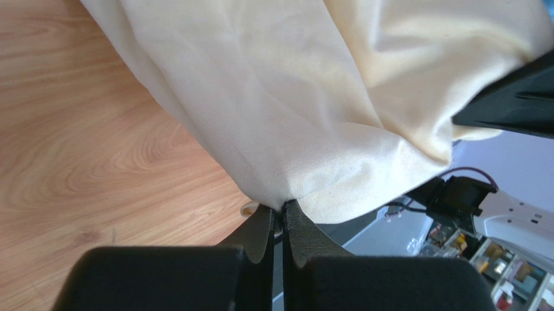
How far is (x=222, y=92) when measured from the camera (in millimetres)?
133

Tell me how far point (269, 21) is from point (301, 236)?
12.7cm

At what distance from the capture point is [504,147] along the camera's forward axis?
2.199ft

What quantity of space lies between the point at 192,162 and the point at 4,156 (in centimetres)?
11.4

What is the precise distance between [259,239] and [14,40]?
0.525 feet

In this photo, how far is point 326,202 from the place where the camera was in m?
0.146

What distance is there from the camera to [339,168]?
140 mm

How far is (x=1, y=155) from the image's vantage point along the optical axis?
0.154 meters

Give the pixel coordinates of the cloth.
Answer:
[293,110]

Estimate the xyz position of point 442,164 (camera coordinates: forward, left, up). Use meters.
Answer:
(0.182, -0.105, -0.004)

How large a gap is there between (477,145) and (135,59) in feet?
2.707

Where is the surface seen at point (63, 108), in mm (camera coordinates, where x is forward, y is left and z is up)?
(163, 127, 29)

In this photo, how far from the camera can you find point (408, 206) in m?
0.558

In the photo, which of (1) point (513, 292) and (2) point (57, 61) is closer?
(2) point (57, 61)

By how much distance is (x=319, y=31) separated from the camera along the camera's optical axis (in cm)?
16.6

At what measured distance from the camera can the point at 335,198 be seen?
5.81 inches

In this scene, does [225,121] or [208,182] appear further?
[208,182]

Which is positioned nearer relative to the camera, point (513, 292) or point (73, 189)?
point (73, 189)
